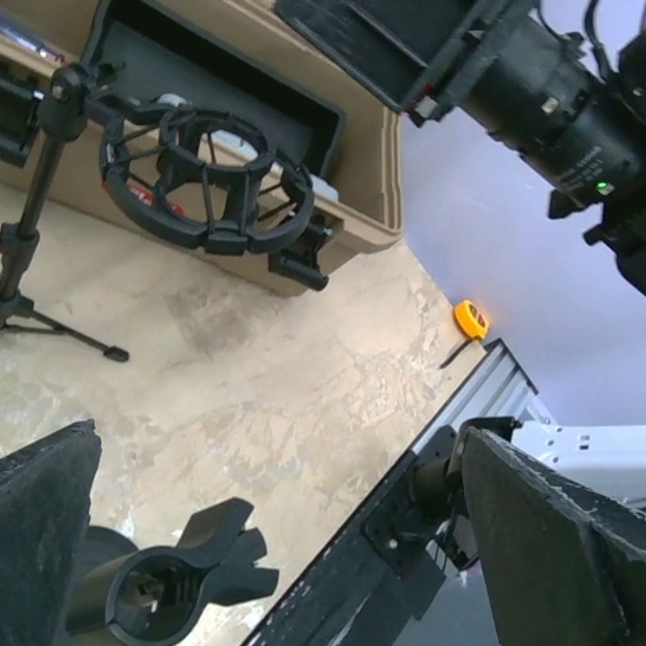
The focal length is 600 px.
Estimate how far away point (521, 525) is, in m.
0.106
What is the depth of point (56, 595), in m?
0.121
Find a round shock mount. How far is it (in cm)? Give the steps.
Pixel: (245, 229)
Opposite edges: (101, 164), (313, 198)
Apparent size = √((313 - 101)² + (198 - 164)²) = 215 px
Physical size ≈ 9.3 cm
Depth = focal length × physical size / apparent size = 600 × 9.3 / 215 = 26.0 cm
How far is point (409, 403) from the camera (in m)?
0.744
